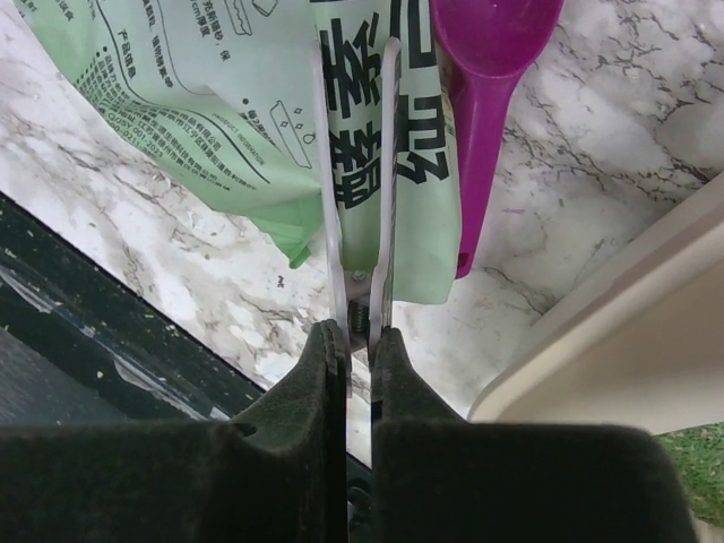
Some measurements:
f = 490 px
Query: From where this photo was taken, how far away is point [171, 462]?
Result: 34 mm, roughly.
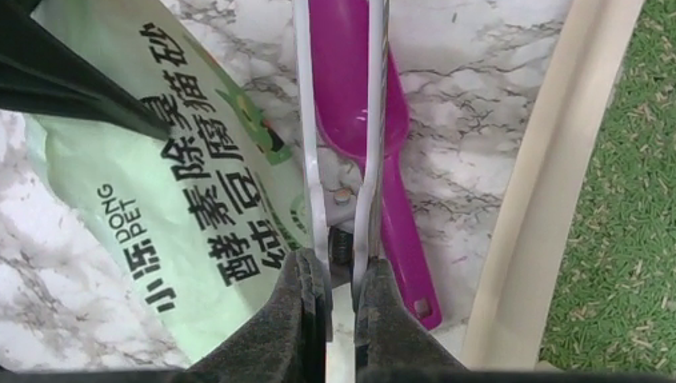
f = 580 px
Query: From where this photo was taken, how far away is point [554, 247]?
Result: 231 mm, roughly.
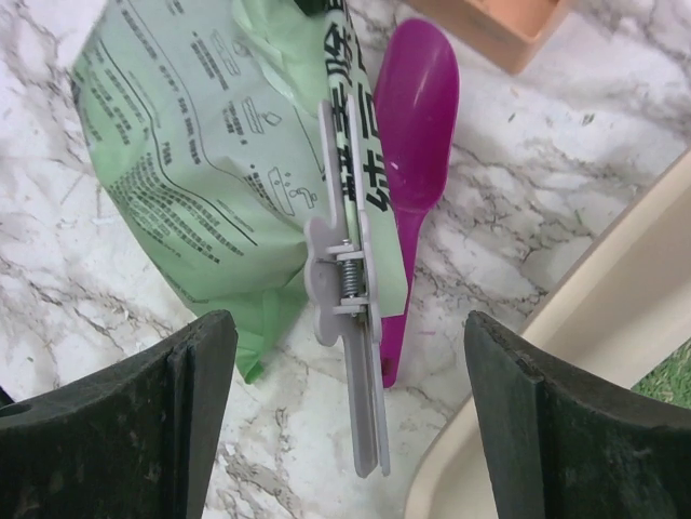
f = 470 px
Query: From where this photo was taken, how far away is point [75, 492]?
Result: 70 mm, roughly.
